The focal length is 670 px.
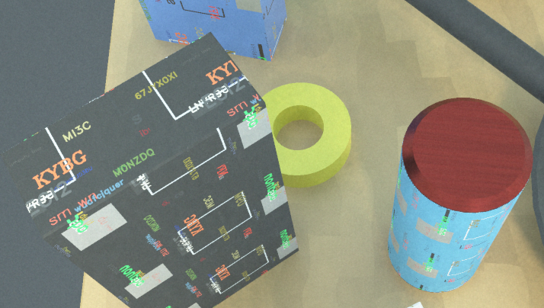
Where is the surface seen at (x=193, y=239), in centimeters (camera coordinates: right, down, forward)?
(-3.5, 3.8, 30.1)

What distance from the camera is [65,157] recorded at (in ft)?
0.797

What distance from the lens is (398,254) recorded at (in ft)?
1.173

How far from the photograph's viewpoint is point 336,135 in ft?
1.350

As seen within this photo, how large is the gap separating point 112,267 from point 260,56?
0.736 feet

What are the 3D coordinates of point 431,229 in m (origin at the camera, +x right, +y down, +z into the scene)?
(0.071, 0.033, 0.295)

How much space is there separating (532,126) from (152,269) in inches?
10.17

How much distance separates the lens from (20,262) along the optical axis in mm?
1339

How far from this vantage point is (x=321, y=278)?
1.287ft

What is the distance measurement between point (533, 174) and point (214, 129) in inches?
7.92

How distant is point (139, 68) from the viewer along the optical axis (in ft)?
1.552

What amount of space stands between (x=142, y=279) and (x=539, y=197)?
21.0 centimetres

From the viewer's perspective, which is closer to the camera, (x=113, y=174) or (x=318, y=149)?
(x=113, y=174)

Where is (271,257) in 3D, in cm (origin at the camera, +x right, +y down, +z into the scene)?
(0.0, 5.9, 38.1)

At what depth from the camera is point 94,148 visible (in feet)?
0.798

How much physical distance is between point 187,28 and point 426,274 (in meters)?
0.229

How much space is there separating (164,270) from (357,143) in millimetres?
170

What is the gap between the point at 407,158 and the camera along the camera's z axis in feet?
0.908

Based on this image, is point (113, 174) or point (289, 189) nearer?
point (113, 174)

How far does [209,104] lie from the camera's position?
24.6cm
